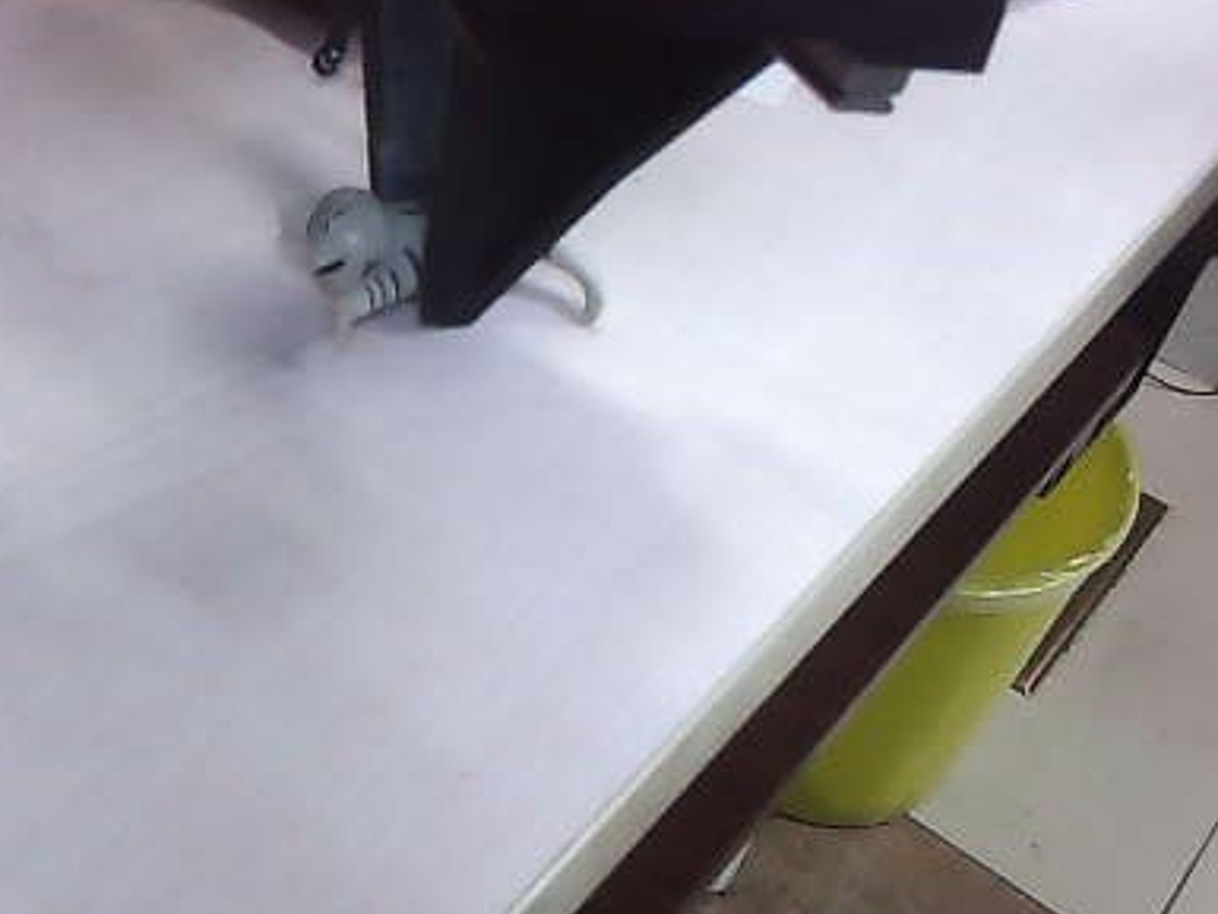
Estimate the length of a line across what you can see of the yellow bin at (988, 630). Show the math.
Real size ≈ 32.7 cm
Opposite edges: (827, 826), (1137, 462)
Apparent size = √((1137 - 827)² + (826 - 462)²) = 478 px
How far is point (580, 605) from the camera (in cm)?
21.8
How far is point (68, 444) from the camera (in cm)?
23.3
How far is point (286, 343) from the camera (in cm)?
25.1
